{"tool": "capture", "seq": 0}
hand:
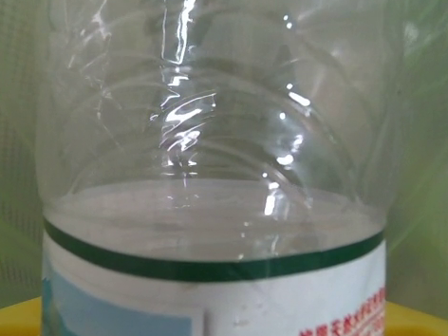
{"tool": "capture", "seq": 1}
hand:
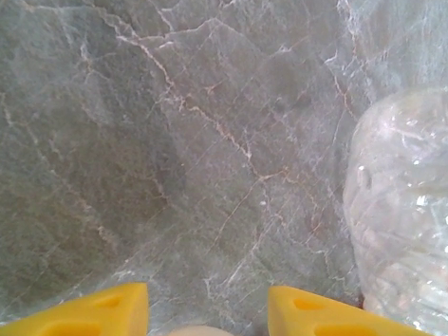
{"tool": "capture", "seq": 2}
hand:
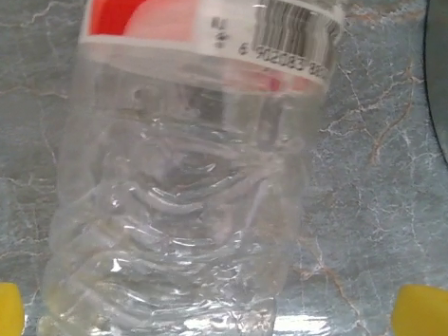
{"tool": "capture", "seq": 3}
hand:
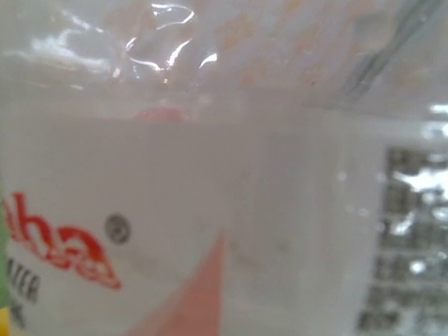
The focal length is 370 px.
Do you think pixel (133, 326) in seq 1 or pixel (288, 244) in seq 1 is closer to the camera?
pixel (133, 326) in seq 1

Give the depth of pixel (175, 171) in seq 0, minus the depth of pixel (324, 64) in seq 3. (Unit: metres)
-0.089 m

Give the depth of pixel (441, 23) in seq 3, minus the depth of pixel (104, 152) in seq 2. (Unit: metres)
0.069 m

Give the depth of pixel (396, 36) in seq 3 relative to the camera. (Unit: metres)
0.200 m

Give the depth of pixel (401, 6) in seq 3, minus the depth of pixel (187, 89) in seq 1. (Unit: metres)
0.104 m

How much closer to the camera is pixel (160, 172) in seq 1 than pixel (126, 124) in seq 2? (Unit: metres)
0.032 m

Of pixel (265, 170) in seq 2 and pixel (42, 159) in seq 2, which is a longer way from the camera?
pixel (265, 170) in seq 2

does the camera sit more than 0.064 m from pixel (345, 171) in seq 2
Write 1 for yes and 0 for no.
1

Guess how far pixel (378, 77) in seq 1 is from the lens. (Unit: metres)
0.144 m

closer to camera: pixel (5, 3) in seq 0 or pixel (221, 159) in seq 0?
pixel (5, 3) in seq 0

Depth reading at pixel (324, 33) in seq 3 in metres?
0.203 m

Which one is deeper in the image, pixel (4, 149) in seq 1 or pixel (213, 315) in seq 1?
pixel (213, 315) in seq 1

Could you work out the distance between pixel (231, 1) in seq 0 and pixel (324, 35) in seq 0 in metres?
0.026 m

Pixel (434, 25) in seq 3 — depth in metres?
0.200 m

